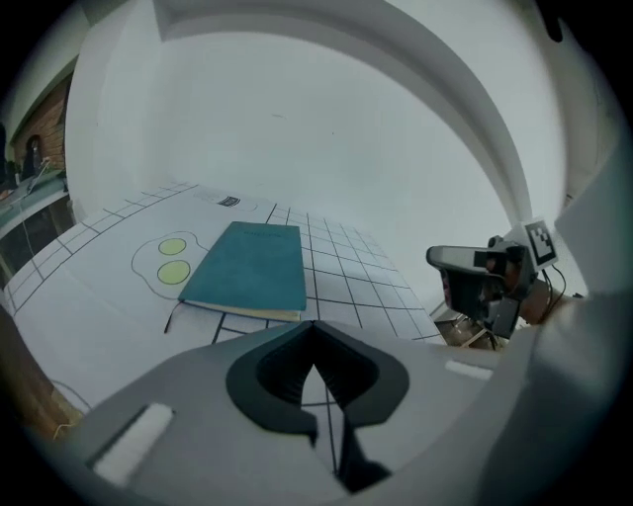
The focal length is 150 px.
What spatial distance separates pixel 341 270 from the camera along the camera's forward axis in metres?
0.32

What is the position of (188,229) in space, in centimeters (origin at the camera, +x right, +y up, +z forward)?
(-24.7, 4.2, 23.6)

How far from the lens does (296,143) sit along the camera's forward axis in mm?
418

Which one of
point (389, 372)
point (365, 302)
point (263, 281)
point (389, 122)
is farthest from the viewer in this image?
point (389, 122)

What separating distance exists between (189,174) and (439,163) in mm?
990

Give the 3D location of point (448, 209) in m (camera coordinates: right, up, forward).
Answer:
(0.663, 0.212, 0.588)

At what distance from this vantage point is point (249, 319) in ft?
0.53

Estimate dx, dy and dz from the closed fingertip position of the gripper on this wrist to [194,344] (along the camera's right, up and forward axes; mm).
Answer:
(-132, -42, 2)

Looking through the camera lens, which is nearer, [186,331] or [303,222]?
[186,331]

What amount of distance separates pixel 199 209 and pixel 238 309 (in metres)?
0.31

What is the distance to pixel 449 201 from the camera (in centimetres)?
56.3

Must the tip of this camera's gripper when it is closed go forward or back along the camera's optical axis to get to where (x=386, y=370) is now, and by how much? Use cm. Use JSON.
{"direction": "back", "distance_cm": 5.7}

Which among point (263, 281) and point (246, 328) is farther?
point (263, 281)

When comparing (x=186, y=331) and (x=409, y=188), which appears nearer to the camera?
(x=186, y=331)

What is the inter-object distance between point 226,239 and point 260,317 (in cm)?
16.2

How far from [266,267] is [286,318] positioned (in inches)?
3.59

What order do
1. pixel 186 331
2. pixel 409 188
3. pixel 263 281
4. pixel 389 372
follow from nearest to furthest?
1. pixel 389 372
2. pixel 186 331
3. pixel 263 281
4. pixel 409 188

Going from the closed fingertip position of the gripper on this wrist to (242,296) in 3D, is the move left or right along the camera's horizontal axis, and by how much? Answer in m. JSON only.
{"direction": "left", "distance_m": 0.102}

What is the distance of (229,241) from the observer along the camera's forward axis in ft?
0.82

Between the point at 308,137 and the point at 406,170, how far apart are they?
384mm

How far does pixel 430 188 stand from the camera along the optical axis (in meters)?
0.53

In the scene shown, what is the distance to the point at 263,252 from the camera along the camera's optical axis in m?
0.26

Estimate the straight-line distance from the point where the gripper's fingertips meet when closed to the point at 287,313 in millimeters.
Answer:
91

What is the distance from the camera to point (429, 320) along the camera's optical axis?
275 mm

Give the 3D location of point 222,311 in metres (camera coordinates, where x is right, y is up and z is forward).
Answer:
(-0.113, -0.073, 0.155)

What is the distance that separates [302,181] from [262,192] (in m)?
0.15

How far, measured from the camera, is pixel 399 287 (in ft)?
1.15
